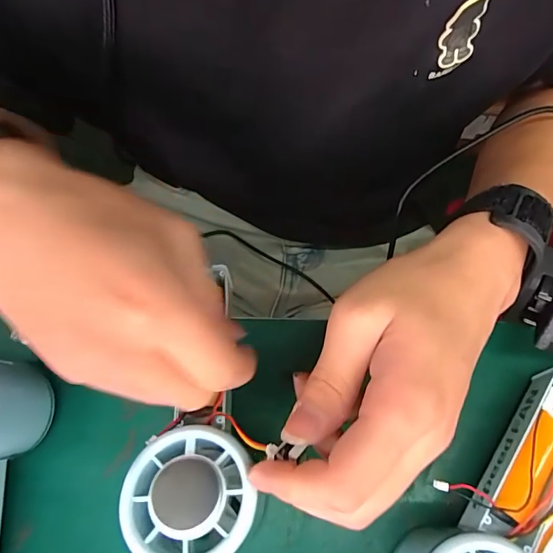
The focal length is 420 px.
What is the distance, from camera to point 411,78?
23.3 cm

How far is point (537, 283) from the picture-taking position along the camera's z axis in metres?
0.20

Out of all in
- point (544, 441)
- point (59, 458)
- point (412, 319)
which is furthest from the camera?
point (59, 458)

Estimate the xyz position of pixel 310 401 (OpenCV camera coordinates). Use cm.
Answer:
(1.5, 5.3, 16.9)

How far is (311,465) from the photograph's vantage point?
150mm

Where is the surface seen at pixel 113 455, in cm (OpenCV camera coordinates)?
(-9.1, 10.3, 23.7)

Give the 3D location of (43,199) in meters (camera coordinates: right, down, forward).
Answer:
(-0.089, -0.028, 0.169)

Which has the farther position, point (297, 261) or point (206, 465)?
point (297, 261)

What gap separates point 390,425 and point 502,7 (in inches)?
8.03

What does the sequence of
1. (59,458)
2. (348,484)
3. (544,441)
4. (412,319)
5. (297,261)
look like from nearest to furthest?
(348,484) → (412,319) → (544,441) → (59,458) → (297,261)

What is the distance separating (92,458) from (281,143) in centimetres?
22.6

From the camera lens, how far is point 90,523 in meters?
0.22

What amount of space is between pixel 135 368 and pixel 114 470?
0.11m

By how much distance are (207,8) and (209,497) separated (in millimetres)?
222

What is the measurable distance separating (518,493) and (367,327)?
10.7cm

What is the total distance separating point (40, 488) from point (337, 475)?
18.0 centimetres

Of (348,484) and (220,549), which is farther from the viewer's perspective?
(220,549)

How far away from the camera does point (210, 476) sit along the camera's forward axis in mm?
175

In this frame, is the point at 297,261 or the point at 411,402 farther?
the point at 297,261

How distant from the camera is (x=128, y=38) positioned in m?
0.23

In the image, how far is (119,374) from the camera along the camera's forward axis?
159mm

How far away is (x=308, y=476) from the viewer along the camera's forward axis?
5.80 inches

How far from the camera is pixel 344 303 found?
0.574ft
